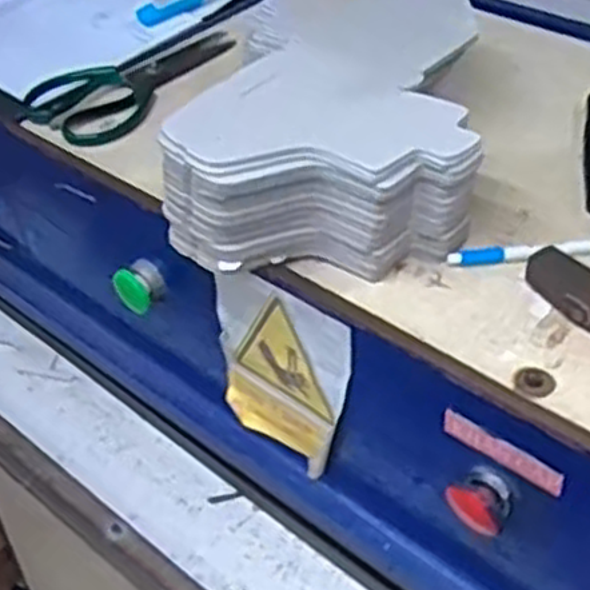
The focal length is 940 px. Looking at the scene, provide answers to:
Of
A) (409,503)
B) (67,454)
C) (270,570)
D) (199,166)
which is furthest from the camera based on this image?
(67,454)

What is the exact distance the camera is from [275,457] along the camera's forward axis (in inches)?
29.33

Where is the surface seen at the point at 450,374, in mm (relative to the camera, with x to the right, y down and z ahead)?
(93, 47, 564)

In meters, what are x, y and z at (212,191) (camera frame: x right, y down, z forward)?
(-0.052, -0.065, 0.590)

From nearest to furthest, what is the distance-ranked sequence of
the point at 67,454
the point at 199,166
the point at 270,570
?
the point at 199,166
the point at 270,570
the point at 67,454

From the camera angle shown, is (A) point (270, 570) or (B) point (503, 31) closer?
(A) point (270, 570)

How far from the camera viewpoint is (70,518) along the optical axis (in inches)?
32.33

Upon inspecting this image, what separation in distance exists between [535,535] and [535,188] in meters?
0.26

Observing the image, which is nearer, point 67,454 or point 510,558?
point 510,558

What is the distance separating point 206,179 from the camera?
23.07 inches

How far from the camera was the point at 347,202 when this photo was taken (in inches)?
24.03

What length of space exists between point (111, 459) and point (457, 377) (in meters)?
0.41

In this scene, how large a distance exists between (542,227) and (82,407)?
0.48 metres

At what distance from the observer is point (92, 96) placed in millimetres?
814

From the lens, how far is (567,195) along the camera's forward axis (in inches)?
27.31

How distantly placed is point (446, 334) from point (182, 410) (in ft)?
1.05

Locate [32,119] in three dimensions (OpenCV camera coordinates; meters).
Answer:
(-0.225, -0.150, 0.802)

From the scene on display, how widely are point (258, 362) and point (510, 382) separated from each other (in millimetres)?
215

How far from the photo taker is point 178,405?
833 millimetres

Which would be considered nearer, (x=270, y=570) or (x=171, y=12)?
(x=270, y=570)

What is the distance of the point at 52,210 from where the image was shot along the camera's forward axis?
86.5 centimetres

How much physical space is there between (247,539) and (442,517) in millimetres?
205

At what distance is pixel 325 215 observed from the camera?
2.035ft
